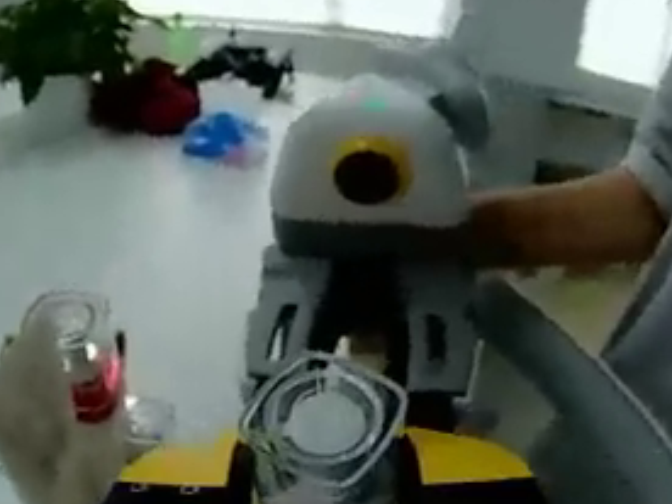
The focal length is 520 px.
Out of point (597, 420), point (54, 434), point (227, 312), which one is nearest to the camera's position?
point (54, 434)

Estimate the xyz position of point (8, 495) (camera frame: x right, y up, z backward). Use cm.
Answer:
(-21.5, -16.9, -26.7)

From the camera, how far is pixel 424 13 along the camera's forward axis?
2182 mm

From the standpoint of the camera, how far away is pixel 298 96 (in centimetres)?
141.0

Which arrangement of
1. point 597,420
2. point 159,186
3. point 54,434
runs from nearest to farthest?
point 54,434 < point 597,420 < point 159,186

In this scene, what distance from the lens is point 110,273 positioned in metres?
0.52

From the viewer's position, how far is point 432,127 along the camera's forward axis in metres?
0.18

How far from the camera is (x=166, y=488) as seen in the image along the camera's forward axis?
0.270 feet

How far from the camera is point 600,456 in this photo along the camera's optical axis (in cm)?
20.7

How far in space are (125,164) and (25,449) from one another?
2.447ft

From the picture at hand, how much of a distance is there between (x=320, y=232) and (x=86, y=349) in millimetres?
114

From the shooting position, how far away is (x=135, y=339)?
1.434ft

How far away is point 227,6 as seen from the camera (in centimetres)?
211.4

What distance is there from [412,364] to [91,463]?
0.14 metres

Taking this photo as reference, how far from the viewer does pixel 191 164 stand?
85.4 cm

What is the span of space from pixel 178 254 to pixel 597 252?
1.465 feet

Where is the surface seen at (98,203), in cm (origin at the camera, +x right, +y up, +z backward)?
(-33.5, 6.6, -67.5)

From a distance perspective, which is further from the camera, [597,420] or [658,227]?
[658,227]

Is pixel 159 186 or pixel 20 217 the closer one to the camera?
pixel 20 217

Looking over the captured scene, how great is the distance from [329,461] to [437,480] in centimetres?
2.1

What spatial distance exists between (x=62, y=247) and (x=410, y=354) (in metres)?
0.52

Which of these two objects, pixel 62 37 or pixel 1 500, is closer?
pixel 1 500

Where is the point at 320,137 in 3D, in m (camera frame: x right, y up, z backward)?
(-0.005, 0.039, -0.176)
